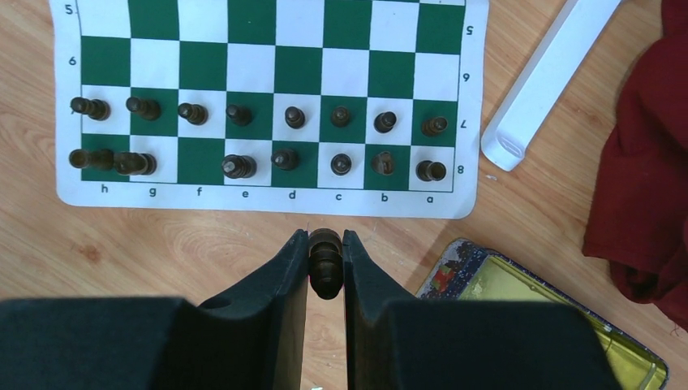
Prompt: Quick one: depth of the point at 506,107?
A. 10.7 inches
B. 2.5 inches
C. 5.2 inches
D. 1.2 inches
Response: A.

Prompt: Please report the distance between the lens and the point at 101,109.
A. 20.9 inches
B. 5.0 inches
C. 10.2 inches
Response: C.

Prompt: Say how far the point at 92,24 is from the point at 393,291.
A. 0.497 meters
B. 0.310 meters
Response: B.

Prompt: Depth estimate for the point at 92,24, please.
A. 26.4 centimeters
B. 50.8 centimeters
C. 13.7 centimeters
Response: A.

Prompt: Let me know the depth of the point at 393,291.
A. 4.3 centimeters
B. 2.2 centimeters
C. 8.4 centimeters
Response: C.

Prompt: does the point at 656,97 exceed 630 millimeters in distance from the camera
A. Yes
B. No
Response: B.

